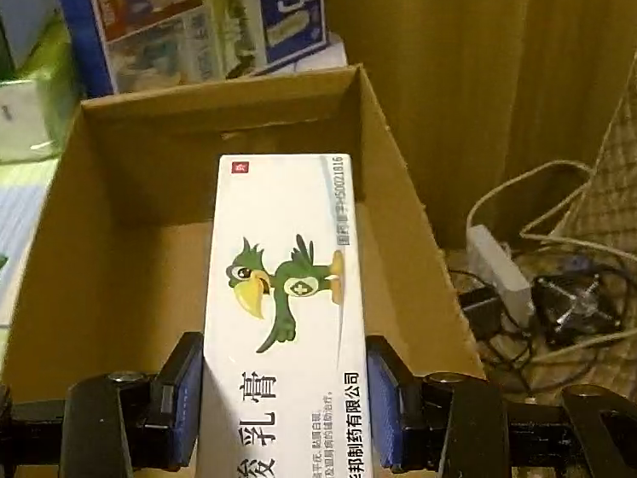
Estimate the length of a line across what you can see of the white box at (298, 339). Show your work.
True size ≈ 3.4 cm
Endpoints: (205, 339), (363, 339)
Size in the image = 363 - 205 = 158 px
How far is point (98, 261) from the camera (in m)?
0.45
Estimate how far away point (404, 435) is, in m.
0.10
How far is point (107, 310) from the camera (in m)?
0.45
